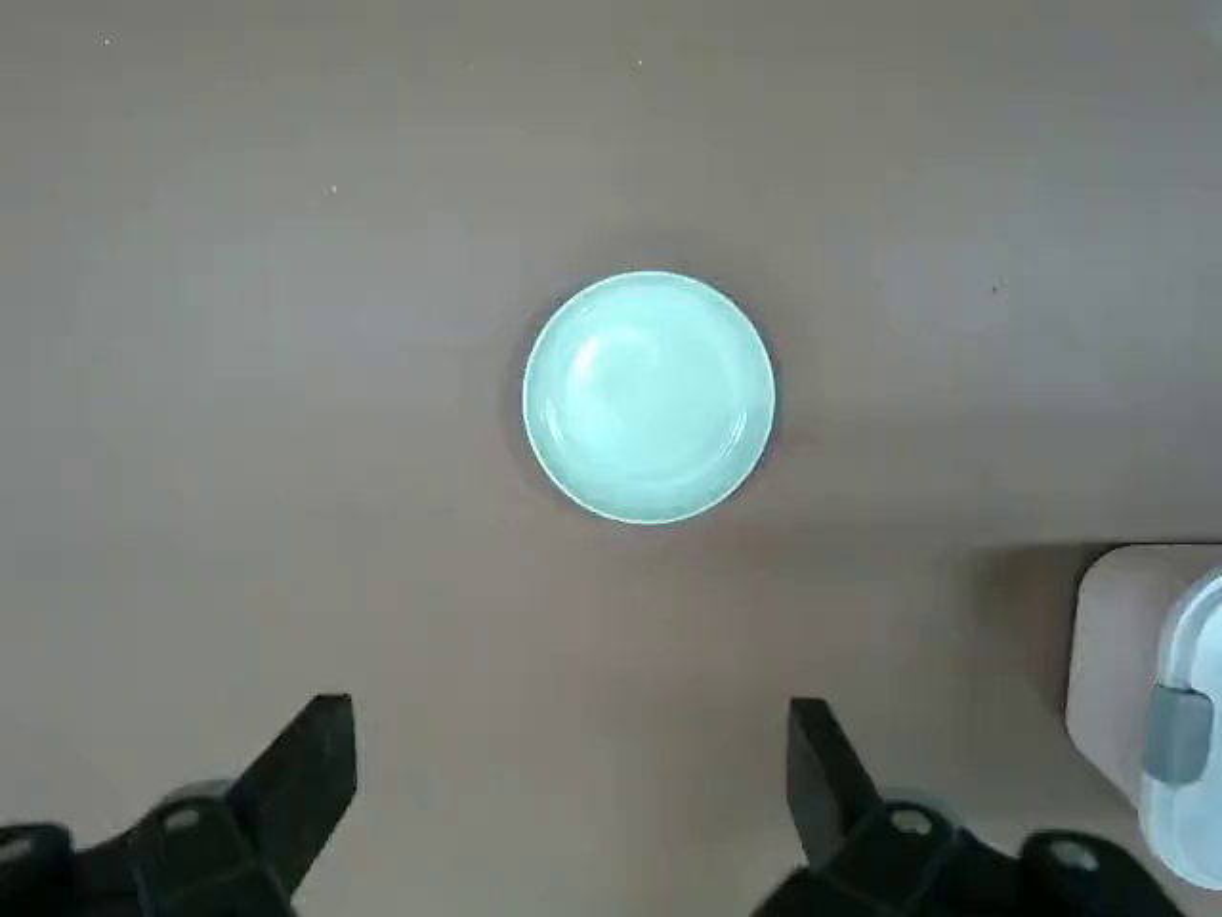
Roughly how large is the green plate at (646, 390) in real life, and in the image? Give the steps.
True span ≈ 20.0 cm
Edges: (649, 272), (649, 524)
Span in the image = 524 − 272 = 252 px
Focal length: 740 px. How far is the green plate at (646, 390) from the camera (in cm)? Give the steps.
Distance = focal length × true span ÷ span in the image = 740 × 20.0 ÷ 252 = 58.7 cm
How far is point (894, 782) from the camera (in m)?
0.662
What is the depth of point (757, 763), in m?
0.657
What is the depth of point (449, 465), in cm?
61.6
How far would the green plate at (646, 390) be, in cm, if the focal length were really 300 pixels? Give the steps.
Distance = focal length × true span ÷ span in the image = 300 × 20.0 ÷ 252 = 23.8 cm
